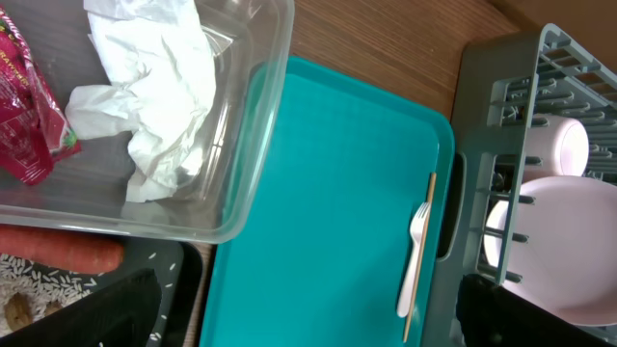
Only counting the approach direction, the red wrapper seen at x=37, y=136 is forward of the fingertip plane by 13.2 centimetres.
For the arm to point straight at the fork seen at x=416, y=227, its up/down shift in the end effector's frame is 18.1 centimetres down.
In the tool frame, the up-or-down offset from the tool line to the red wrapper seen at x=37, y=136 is 0.2 centimetres up.
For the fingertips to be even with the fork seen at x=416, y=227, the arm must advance 28.1 centimetres.
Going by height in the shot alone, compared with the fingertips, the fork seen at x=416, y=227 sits higher.
